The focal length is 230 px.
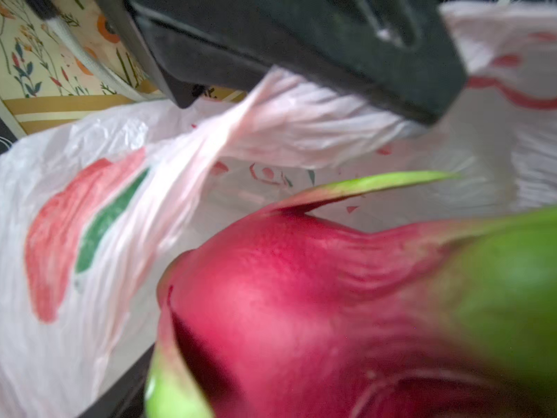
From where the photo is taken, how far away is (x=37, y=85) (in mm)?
281

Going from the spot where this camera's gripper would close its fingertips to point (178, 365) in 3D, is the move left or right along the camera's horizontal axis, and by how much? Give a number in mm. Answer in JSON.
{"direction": "left", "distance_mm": 24}

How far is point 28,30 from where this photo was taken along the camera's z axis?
25.0 centimetres

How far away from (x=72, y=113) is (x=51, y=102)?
0.073 feet

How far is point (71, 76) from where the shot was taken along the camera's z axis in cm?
28.2

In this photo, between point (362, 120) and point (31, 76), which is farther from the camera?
point (31, 76)

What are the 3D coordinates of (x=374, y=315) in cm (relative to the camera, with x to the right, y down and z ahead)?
(2.6, 2.7, 6.5)

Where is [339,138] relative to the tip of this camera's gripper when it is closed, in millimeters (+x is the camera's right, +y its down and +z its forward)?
(15, -65, -36)

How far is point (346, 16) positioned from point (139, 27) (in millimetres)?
50

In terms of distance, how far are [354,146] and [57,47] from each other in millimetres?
373

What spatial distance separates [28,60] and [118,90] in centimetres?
9.4

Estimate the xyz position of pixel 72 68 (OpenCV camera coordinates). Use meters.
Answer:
(-0.246, -0.158, 0.277)

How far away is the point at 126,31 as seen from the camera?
0.063m

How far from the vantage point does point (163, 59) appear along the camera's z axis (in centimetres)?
6.6

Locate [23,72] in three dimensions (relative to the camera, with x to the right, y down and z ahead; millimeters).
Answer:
(-296, -149, 271)

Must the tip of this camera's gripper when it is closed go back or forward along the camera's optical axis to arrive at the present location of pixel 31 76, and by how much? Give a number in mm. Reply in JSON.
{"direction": "forward", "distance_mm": 179}

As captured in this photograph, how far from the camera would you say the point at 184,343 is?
6.2 cm

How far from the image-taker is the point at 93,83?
0.951ft

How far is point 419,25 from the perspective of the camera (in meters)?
0.052

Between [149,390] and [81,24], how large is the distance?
13.29 inches

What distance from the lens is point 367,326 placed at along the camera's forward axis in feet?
0.207

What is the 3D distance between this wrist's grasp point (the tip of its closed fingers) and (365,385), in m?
0.044

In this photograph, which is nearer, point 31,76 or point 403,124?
point 403,124

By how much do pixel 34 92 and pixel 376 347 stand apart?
1.395ft
